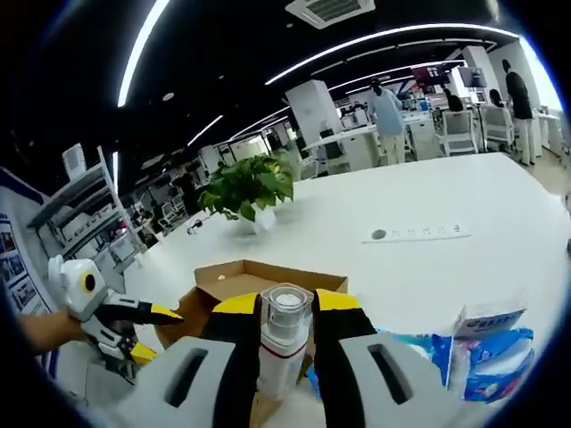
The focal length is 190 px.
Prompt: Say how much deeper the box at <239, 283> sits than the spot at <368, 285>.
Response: 8.5 cm behind.

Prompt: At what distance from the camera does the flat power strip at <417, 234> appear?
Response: The depth is 36.9 cm.

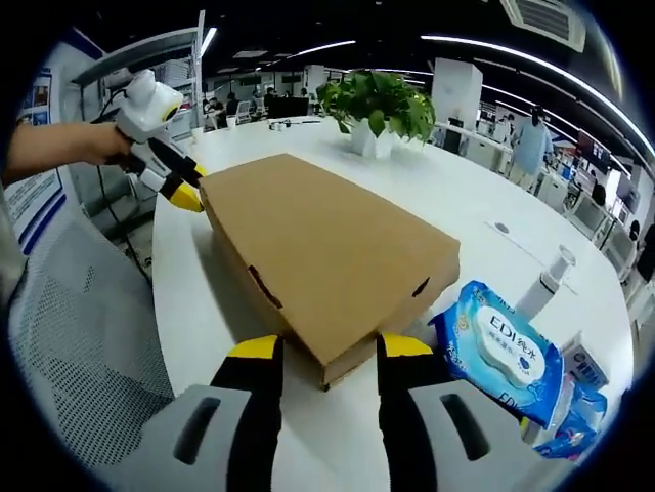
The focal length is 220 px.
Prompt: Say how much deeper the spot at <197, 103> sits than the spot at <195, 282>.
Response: 116.9 cm behind.

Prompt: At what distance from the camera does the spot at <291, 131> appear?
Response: The depth is 96.2 cm.

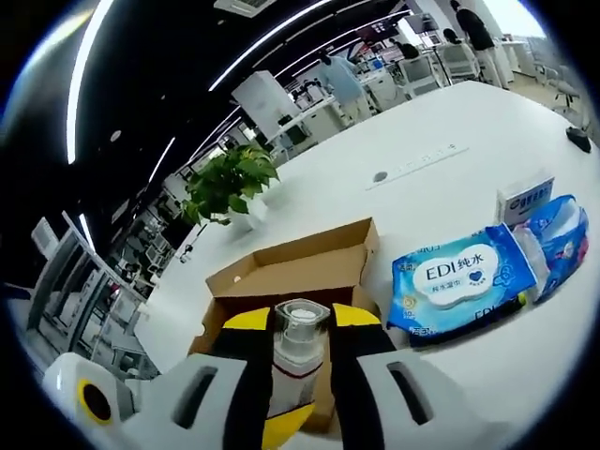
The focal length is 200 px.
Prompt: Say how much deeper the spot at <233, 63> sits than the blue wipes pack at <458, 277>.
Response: 267.2 cm behind.

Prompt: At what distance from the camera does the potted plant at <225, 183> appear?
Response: The depth is 57.4 cm.

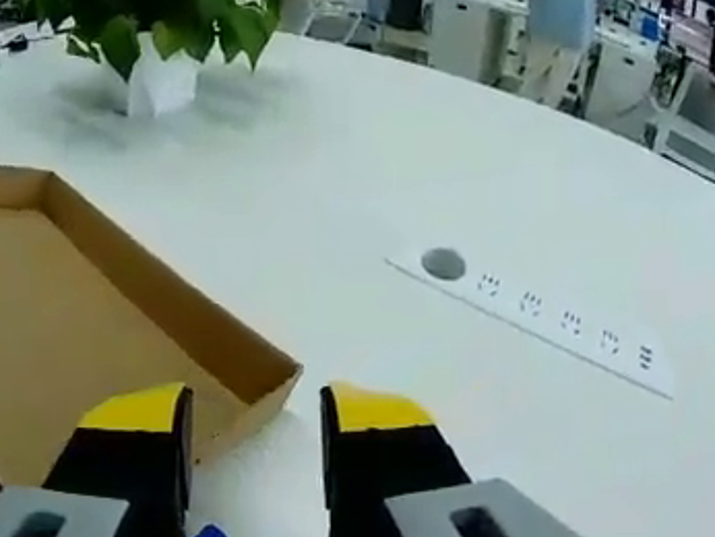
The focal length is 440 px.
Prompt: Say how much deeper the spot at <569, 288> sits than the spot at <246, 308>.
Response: 6.6 cm behind.

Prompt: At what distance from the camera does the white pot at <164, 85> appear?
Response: The depth is 50.9 cm.

